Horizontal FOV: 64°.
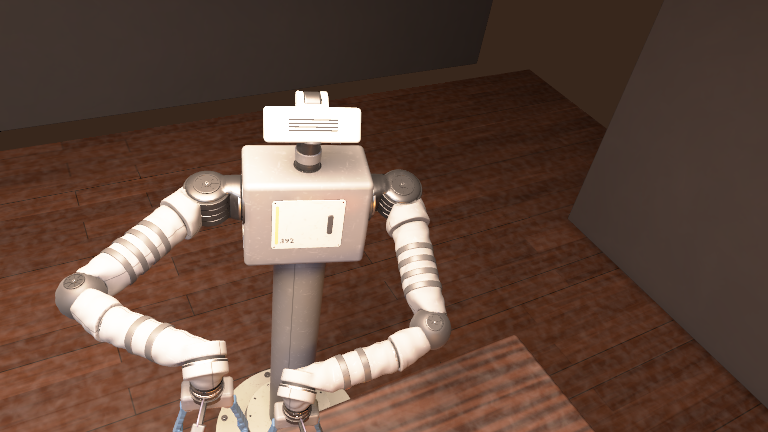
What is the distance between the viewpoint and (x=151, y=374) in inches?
98.14

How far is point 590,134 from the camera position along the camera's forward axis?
4.412 metres

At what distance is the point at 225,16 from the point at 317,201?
2644 mm

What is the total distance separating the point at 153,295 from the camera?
279.5 centimetres

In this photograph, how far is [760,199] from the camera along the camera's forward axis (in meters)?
2.591

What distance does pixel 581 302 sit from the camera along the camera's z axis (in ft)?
10.276

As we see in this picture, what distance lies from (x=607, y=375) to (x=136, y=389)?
2.028 meters

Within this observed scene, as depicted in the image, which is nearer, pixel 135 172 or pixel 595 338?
pixel 595 338

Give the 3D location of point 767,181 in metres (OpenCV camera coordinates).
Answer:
(1.585, -0.143, 2.548)

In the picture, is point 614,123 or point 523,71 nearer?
point 614,123

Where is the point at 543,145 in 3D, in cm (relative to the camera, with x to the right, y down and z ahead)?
(109.0, -48.2, 421.4)

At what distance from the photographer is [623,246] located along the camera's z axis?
3.302m

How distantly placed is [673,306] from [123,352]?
8.520 ft

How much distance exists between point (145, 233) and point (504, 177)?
282.7 centimetres

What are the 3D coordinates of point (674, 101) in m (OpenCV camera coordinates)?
(1.338, -0.527, 2.841)

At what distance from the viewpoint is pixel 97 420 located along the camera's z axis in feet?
7.601

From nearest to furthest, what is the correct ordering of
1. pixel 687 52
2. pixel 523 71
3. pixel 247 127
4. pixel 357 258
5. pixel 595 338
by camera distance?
pixel 357 258
pixel 687 52
pixel 595 338
pixel 247 127
pixel 523 71

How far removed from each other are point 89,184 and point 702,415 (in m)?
3.205

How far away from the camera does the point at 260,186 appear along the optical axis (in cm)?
144.6

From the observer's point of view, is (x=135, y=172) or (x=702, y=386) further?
(x=135, y=172)

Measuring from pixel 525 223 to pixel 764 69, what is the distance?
1.442 metres

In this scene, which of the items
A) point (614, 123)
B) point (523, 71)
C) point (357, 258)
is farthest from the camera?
point (523, 71)

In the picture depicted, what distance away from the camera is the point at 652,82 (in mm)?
2920
